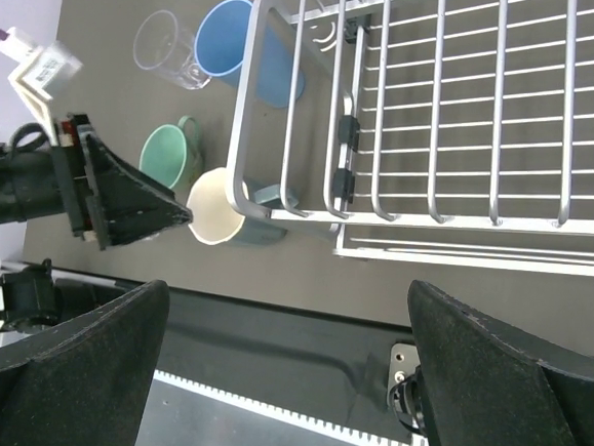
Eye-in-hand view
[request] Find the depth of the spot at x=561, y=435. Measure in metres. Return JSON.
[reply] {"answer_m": 0.064}
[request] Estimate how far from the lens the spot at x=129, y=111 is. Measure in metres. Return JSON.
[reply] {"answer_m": 0.693}
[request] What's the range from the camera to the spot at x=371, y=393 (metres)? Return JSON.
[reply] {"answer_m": 0.430}
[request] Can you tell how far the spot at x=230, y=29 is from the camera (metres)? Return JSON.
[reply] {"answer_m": 0.470}
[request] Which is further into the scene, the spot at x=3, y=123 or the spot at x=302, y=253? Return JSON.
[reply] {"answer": "spot at x=3, y=123"}
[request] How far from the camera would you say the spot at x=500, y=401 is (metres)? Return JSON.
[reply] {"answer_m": 0.083}
